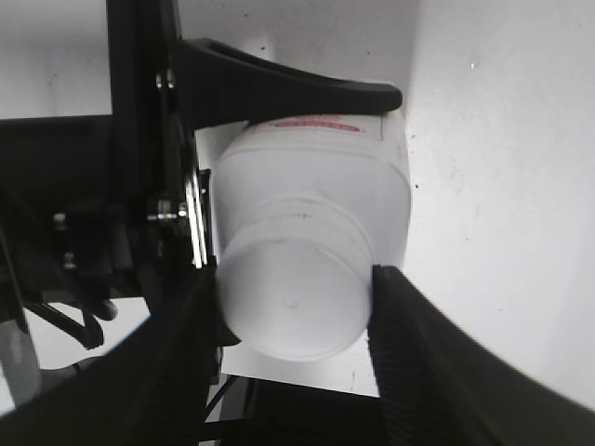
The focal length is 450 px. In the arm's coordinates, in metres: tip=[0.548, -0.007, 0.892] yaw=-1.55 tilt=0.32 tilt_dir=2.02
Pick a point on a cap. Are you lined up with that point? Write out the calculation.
Cap: at (292, 297)
Spot straight below the gripper: (295, 301)
Offset right in the picture ~ 0.002 m
Offset up in the picture ~ 0.013 m
Picture right, in the arm's axes = (cos(yaw), sin(yaw)) = (cos(-1.55), sin(-1.55)) = (0.021, -1.000)
Picture up, in the arm's axes = (-sin(yaw), cos(yaw)) = (1.000, 0.021)
Move = offset right * picture right + offset up * picture up = 0.002 * (0.021, -1.000) + 0.013 * (1.000, 0.021) = (0.013, -0.002) m
New position = tip + move = (0.548, -0.007) + (0.013, -0.002) = (0.561, -0.009) m
Length of the move = sqrt(0.013**2 + (-0.002)**2) = 0.013 m
Lined up (within 0.02 m)? 0.013 < 0.02, so yes
